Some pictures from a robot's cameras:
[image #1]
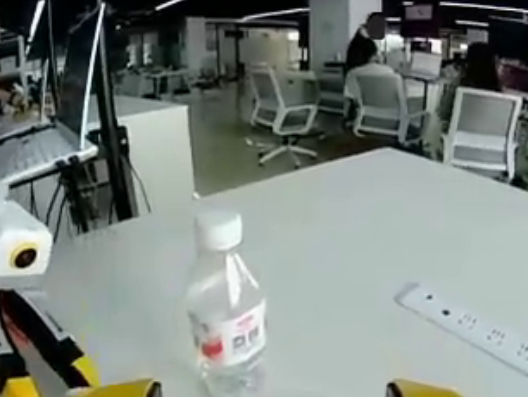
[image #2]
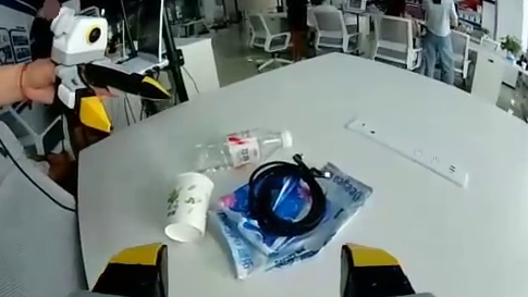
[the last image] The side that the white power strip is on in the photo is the right.
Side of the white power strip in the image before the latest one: right.
